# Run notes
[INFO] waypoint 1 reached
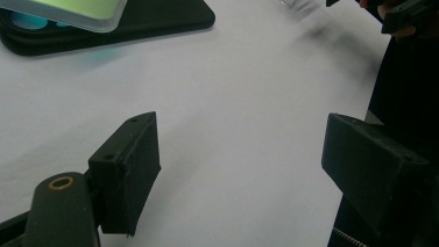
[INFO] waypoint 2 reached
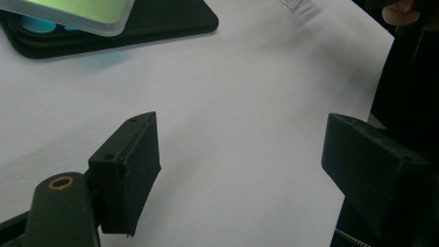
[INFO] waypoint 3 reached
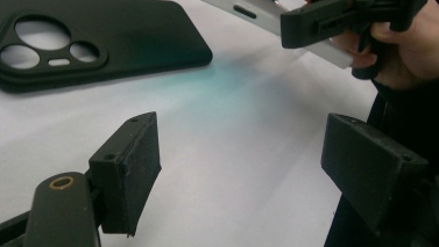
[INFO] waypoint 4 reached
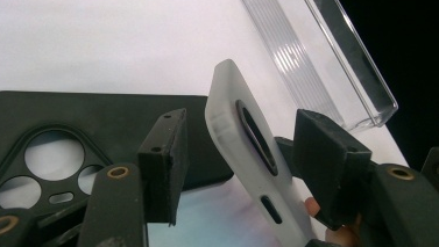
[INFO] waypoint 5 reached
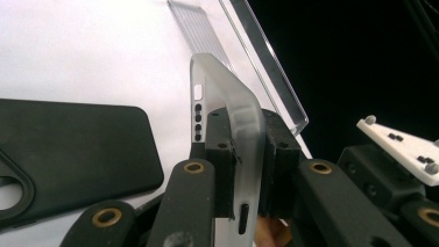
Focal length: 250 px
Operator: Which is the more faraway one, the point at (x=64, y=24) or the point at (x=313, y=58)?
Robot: point at (x=313, y=58)
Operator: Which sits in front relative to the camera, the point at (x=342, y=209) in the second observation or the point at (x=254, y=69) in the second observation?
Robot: point at (x=342, y=209) in the second observation
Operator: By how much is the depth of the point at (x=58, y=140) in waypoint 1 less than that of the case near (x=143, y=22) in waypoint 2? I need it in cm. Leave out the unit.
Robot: 6
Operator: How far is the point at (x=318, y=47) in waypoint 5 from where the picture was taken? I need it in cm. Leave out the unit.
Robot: 91
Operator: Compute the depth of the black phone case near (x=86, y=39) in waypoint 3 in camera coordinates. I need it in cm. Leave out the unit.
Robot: 17
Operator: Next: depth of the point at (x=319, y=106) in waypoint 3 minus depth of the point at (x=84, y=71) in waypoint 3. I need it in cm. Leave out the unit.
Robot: 16
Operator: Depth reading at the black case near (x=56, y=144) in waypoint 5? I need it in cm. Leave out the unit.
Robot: 17
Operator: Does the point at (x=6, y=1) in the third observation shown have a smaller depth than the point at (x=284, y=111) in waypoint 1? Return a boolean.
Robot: true
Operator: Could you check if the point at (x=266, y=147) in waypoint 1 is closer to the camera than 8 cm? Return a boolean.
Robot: false
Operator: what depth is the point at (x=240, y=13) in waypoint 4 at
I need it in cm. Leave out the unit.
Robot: 33
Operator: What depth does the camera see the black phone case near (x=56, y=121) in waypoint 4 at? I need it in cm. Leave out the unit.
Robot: 15
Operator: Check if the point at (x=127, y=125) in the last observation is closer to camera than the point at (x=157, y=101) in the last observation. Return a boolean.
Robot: true
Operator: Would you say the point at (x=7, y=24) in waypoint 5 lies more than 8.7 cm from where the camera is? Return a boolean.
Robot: true
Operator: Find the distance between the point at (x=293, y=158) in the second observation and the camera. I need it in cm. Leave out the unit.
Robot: 20
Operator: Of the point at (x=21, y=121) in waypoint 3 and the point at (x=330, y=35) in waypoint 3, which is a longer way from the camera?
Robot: point at (x=330, y=35) in waypoint 3
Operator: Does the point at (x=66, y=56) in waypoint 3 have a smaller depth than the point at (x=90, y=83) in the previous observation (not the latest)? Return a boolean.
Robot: true
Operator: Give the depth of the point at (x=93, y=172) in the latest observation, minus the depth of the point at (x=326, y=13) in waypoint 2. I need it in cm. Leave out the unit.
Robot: -23
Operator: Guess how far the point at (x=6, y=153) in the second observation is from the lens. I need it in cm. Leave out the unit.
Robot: 12
